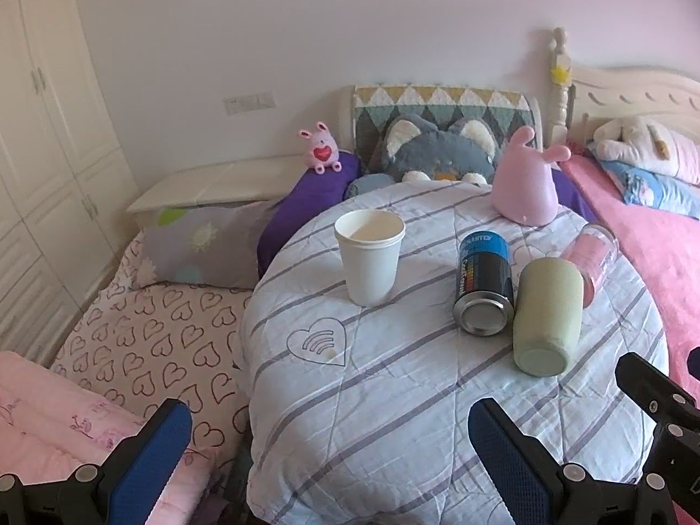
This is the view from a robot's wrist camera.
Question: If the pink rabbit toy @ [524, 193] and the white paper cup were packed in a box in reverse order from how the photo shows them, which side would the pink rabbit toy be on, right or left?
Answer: left

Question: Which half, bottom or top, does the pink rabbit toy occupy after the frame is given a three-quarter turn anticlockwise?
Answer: bottom

